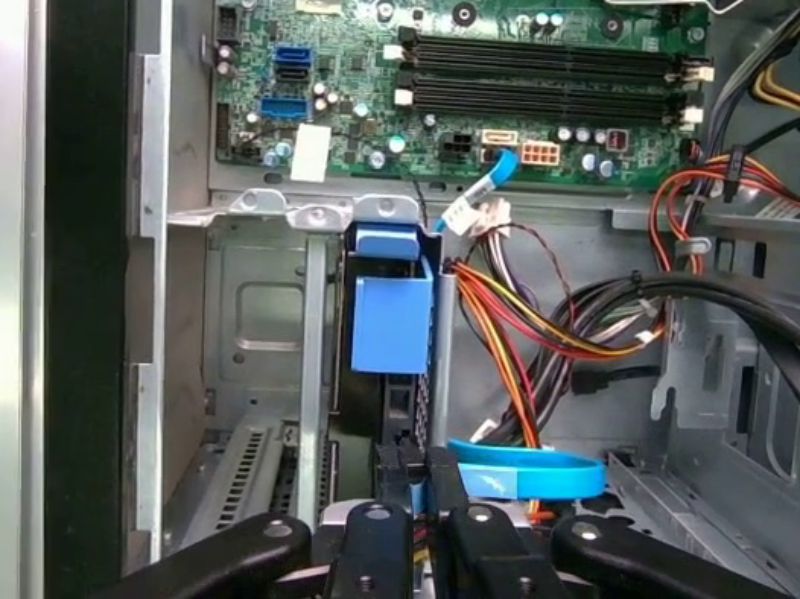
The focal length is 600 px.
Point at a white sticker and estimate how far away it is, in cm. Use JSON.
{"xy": [311, 151], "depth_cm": 24.2}
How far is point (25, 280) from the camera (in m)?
0.32
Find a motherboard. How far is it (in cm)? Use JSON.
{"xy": [419, 12], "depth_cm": 29.8}
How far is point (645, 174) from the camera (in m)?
0.31
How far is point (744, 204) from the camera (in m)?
0.28
